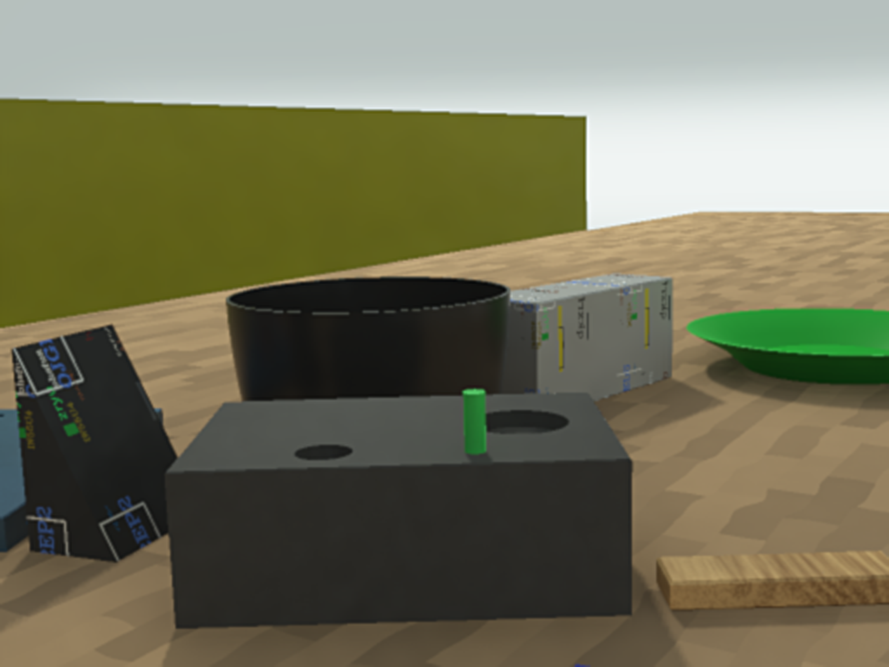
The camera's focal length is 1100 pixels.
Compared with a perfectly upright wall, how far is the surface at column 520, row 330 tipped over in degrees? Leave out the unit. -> 0
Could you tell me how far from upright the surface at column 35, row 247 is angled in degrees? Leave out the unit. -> 0
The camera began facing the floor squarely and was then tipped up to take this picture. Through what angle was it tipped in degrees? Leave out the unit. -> 81
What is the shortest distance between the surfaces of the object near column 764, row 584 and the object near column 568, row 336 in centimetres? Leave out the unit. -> 19
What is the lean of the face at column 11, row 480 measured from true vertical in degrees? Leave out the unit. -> 90
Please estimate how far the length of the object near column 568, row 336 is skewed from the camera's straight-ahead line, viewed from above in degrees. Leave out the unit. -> 43
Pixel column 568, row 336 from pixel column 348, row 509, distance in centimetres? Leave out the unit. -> 23
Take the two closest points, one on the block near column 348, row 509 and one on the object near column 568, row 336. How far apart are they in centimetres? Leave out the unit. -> 13
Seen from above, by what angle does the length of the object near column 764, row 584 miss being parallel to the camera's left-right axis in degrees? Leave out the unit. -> 1
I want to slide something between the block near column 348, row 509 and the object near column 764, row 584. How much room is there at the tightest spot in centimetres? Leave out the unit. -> 1
